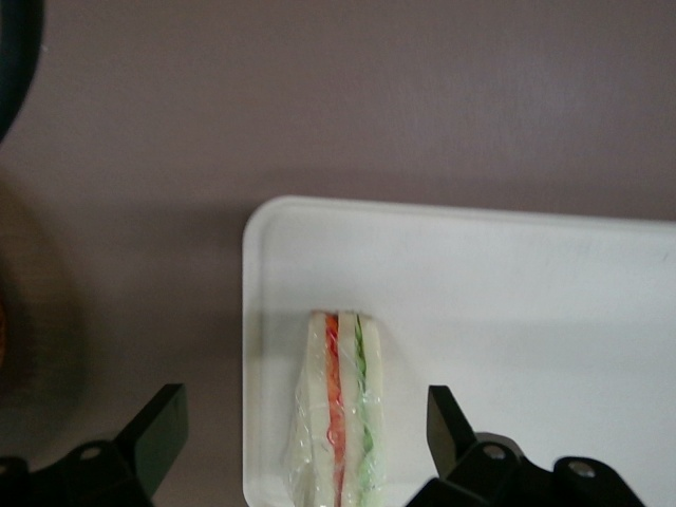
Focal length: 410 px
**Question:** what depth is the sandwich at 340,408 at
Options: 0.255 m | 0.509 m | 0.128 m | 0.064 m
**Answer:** 0.255 m

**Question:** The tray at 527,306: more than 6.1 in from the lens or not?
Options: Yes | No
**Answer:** Yes

